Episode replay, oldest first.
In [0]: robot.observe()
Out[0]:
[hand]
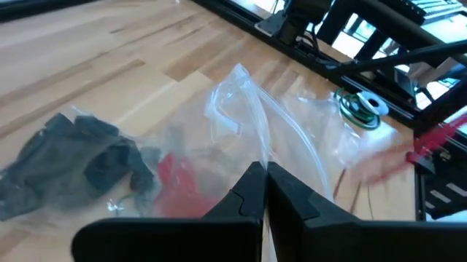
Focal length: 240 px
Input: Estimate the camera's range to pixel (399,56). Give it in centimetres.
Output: About 47.2 cm.
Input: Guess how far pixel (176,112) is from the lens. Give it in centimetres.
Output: Around 36.7 cm.
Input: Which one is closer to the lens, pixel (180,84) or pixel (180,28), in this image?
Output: Pixel (180,84) is closer to the camera.
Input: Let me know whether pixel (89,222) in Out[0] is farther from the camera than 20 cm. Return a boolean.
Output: true
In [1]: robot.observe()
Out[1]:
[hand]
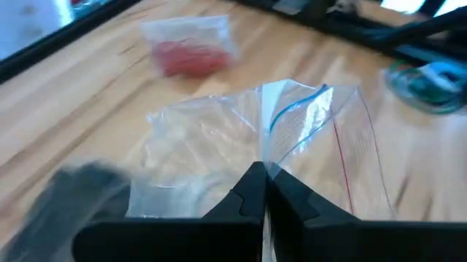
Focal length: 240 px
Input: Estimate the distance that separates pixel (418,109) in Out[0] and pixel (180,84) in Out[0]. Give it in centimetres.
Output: Around 52.3 cm.
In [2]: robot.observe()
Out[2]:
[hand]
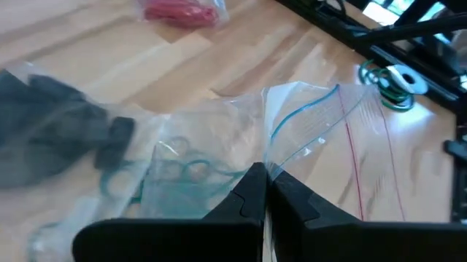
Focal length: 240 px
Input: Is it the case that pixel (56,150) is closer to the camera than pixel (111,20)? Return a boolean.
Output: true
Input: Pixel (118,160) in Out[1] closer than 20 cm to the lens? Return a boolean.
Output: false
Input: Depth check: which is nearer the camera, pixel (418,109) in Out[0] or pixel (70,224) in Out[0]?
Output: The closer one is pixel (70,224) in Out[0].
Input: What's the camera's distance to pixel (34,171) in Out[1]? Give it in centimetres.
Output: It's about 29.6 cm away.
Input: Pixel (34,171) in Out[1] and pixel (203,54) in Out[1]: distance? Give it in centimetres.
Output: They're about 29.0 cm apart.
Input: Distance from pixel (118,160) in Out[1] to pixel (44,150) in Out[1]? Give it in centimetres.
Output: The distance is about 10.4 cm.
